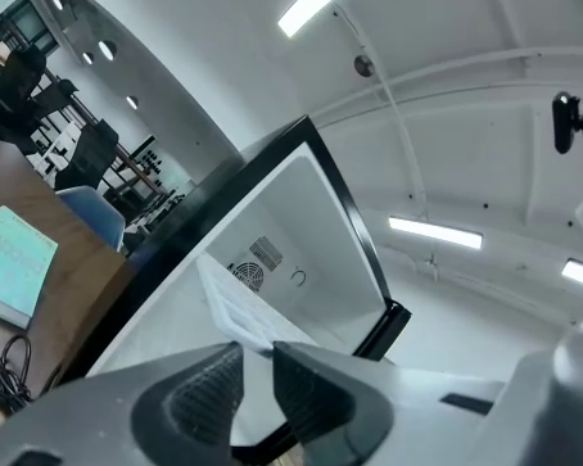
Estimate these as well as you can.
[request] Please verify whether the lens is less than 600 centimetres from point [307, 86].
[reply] yes
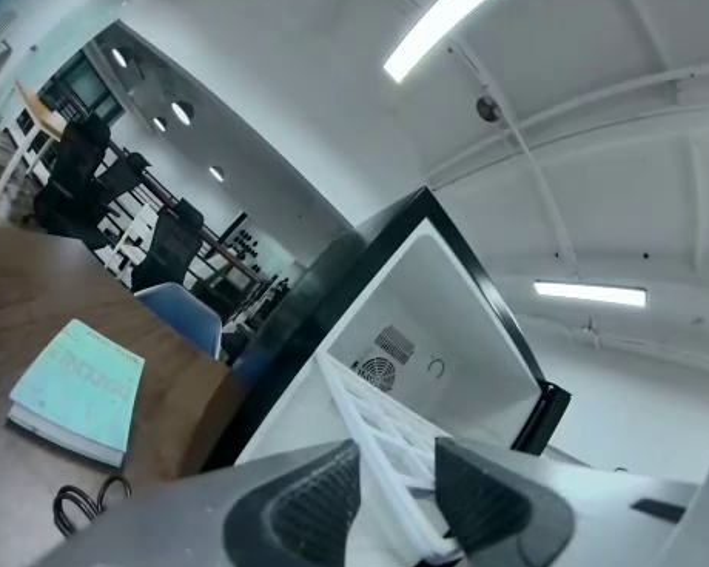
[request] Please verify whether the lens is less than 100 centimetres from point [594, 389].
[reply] no
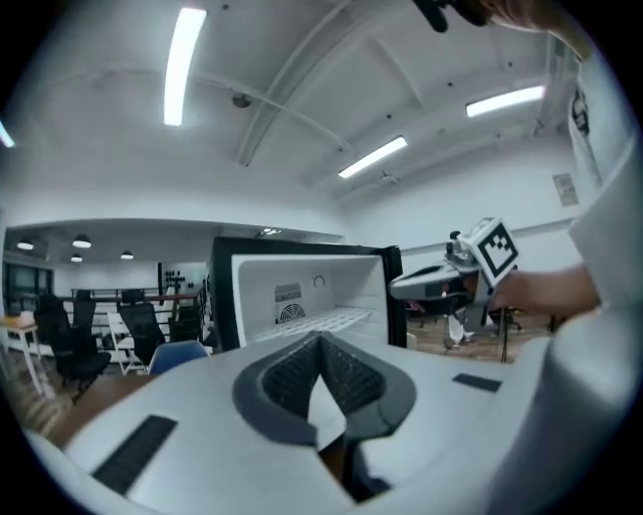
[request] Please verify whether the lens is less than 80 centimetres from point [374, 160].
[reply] no
